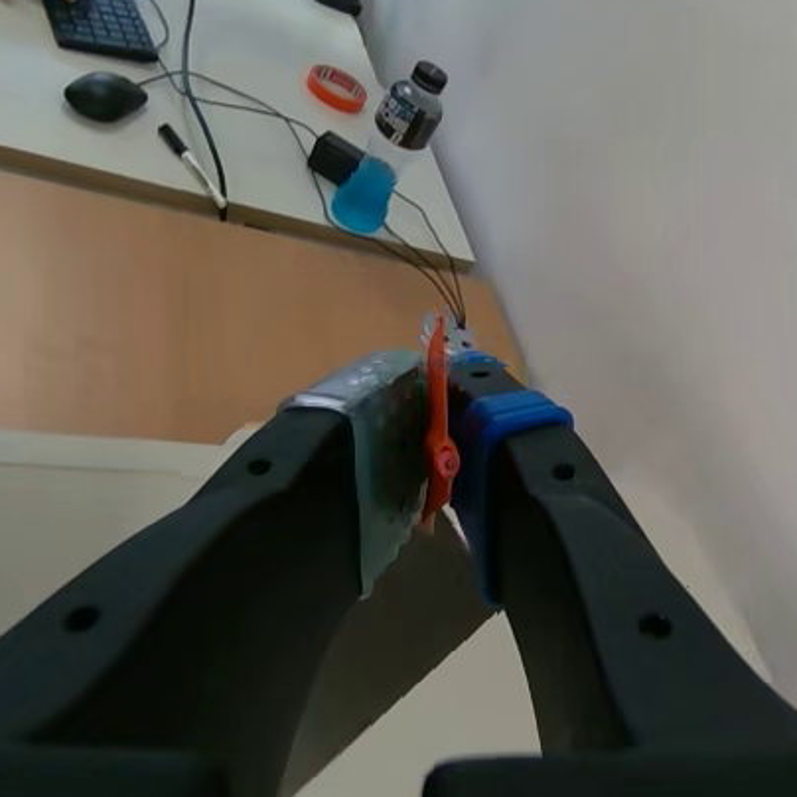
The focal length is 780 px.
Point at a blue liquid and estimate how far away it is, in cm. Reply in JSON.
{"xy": [360, 204], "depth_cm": 95.4}
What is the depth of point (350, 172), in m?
0.98
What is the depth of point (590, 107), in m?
0.92
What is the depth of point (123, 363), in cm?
68.1
